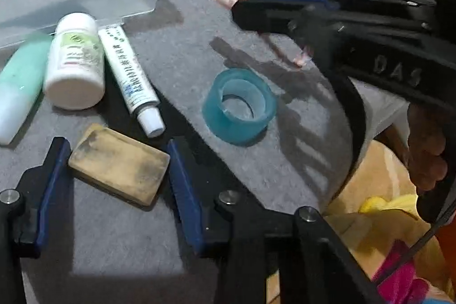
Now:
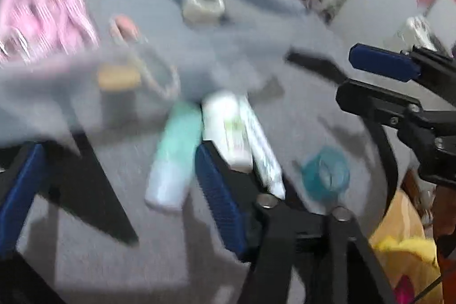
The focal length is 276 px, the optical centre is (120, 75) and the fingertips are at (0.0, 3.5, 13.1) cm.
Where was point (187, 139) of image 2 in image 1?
[30, 63]
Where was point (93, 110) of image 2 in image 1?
out of view
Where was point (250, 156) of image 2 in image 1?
[101, 75]
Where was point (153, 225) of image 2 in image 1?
out of view
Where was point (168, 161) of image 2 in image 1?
[4, 87]
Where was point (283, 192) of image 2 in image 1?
[157, 123]
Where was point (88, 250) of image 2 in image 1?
out of view
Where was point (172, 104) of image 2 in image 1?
[30, 35]
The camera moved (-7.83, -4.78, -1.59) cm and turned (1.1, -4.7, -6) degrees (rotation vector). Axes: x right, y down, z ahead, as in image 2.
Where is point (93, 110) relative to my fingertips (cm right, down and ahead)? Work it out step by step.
In image 1: out of view, so can't triangulate
Estimated depth ≈ 15.9 cm
Right of the camera = (x - centre x) * depth / focal length = (93 - 120) * 15.9 / 276 = -1.6 cm
Down from the camera = (y - centre y) * depth / focal length = (110 - 75) * 15.9 / 276 = 2.0 cm
From the fingertips = (right, down, depth) - fingertips = (-1.6, 2.0, 15.9) - (0.0, 3.5, 13.1) = (-1.6, -1.5, 2.8) cm
If I closed now, would that point be between the fingertips? no
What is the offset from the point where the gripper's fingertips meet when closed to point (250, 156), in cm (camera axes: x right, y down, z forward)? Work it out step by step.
In image 1: (101, 75)
Lens distortion: too large to triangulate
Estimated depth ≈ 14.4 cm
Right of the camera ≈ 7.6 cm
Down from the camera ≈ 4.7 cm
From the fingertips = (right, down, depth) - fingertips = (7.6, 4.7, 14.4) - (0.0, 3.5, 13.1) = (7.6, 1.2, 1.3) cm
If I closed now, would that point be between the fingertips? no
